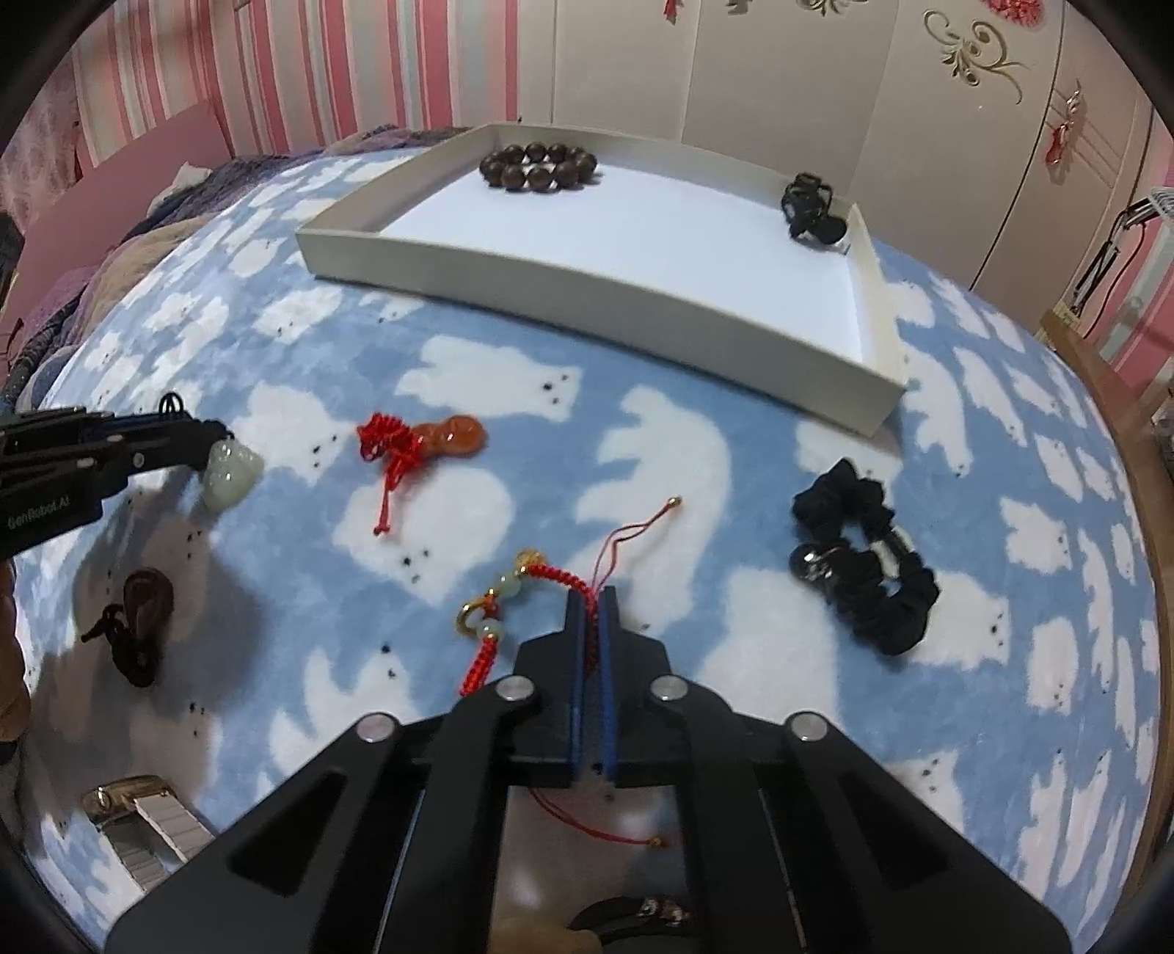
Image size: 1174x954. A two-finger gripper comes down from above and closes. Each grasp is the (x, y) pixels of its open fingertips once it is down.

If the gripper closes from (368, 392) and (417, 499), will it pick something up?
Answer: No

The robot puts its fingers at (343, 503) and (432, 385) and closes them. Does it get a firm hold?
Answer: Yes

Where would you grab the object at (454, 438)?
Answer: [[349, 499], [431, 399]]

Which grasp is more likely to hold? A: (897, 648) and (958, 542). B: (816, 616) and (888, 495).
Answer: B

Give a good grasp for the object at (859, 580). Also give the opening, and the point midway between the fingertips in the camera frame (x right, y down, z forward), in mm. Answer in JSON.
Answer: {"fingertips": [[814, 622], [904, 509]], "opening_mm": 70, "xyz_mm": [100, 28, 138]}

